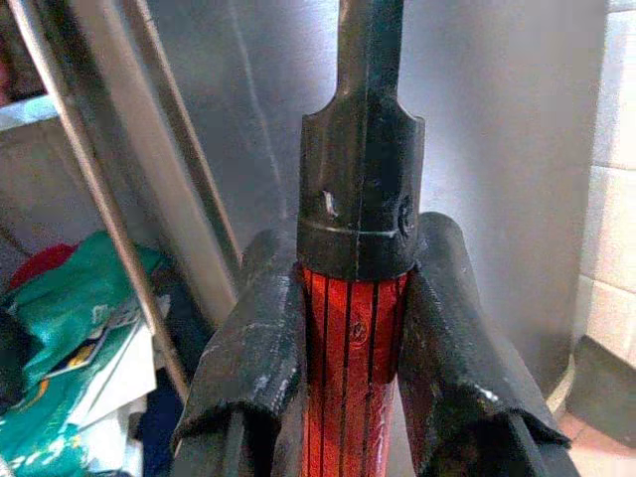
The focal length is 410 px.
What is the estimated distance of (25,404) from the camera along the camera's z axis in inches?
19.61

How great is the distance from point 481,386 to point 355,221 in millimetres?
30

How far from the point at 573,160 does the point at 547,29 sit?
198mm

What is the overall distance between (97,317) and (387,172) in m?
0.625

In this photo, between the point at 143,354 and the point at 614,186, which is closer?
the point at 143,354

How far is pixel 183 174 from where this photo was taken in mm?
287

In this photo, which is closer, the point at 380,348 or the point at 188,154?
the point at 380,348

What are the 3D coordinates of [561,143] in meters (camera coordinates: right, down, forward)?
(0.306, -0.121, 0.511)

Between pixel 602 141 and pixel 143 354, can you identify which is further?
pixel 602 141

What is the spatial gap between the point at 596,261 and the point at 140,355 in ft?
2.577

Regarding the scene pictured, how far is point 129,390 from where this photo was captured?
48.9 centimetres

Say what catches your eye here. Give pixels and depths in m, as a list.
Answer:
- ribbed red handle (354, 379): 0.080 m

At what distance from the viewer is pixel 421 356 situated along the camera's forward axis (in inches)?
2.66

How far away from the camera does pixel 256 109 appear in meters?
0.273

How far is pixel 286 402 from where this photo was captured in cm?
5.7

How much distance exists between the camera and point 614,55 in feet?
1.888

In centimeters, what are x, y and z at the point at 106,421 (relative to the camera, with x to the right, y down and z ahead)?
(-24.9, 21.4, 47.2)

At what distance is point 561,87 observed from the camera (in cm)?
47.0
